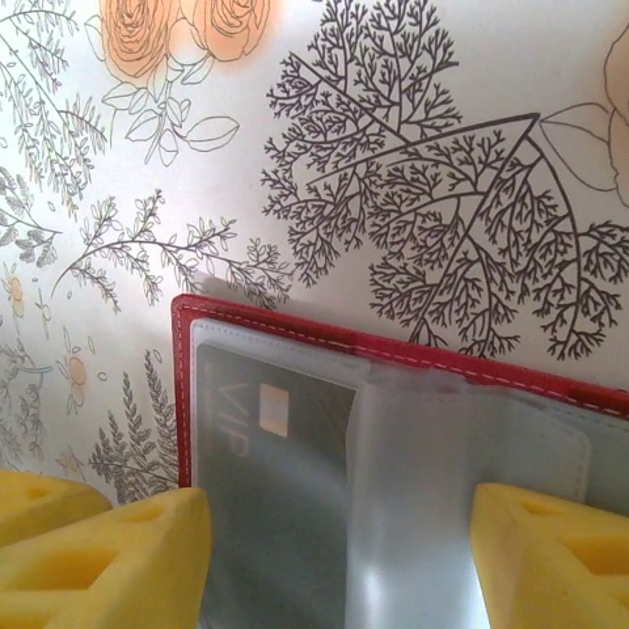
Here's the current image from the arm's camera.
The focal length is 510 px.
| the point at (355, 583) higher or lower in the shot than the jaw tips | lower |
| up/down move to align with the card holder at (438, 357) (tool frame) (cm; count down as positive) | -2 |
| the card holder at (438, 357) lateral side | right |
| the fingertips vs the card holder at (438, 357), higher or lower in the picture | lower |
